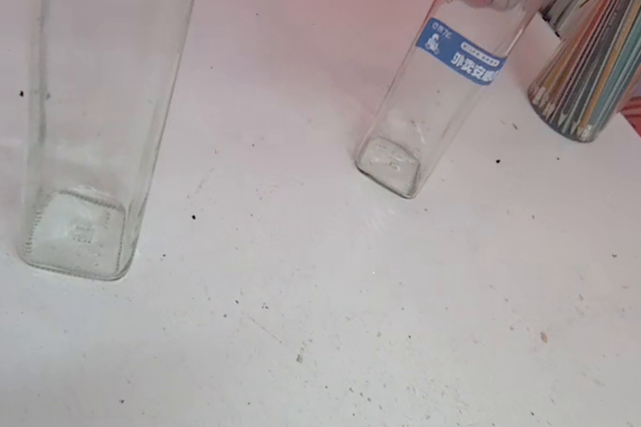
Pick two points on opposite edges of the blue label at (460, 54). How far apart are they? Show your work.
Actual span: about 5.1 cm
Opposite edges: (422, 31), (495, 75)
Span in pixels = sqrt((495 - 422)^2 + (75 - 31)^2) = 85 px
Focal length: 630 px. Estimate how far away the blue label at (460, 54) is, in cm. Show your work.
Depth = focal length * actual span / span in pixels = 630 * 5.1 / 85 = 37.8 cm
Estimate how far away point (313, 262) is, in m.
0.393
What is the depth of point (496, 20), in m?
0.367
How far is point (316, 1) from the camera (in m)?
0.583
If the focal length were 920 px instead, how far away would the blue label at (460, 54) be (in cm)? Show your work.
Depth = focal length * actual span / span in pixels = 920 * 5.1 / 85 = 55.2 cm
